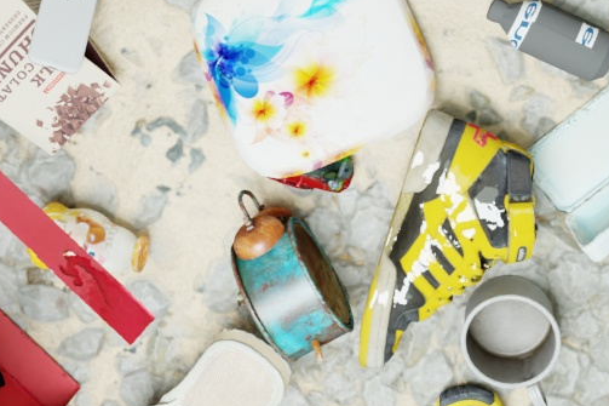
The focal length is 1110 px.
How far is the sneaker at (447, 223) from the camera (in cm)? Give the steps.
Edges: (454, 117), (376, 366)
Real span parallel to the image plane ~ 22.6 cm
Span in pixels = sqrt((454 - 376)**2 + (366 - 117)**2) = 261 px
Distance from the camera = focal length * real span / span in pixels = 1110 * 22.6 / 261 = 96.1 cm
